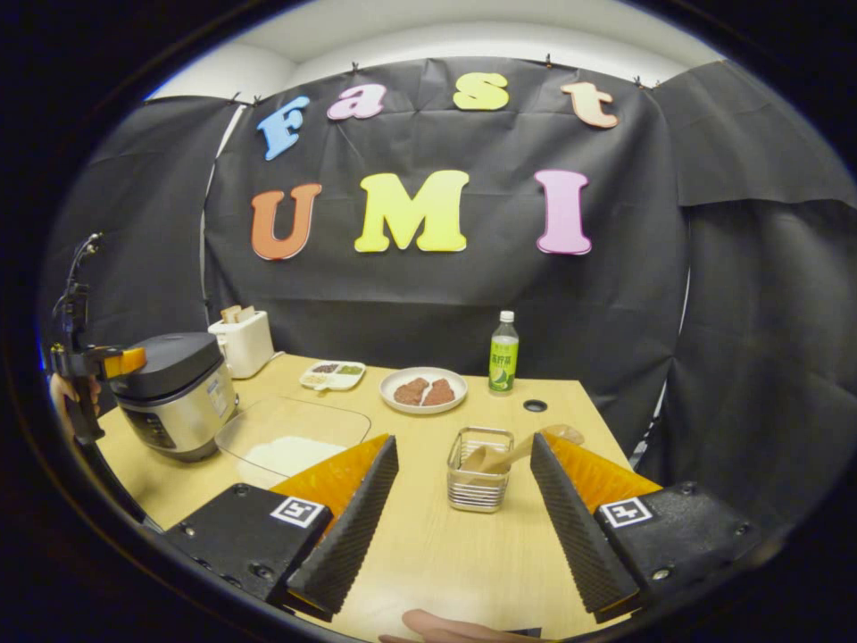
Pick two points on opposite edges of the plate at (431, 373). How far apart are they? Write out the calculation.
True size ≈ 20.5 cm
Edges: (379, 390), (467, 390)
Size in the image = 467 - 379 = 88 px
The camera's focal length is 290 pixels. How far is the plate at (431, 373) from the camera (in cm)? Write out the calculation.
Distance from the camera = focal length × true size / size in the image = 290 × 20.5 / 88 = 67.6 cm
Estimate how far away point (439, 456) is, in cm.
42.6
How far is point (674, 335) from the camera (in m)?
0.778
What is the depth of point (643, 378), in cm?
84.2
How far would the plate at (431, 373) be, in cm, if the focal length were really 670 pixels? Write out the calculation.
Distance from the camera = focal length × true size / size in the image = 670 × 20.5 / 88 = 156.1 cm
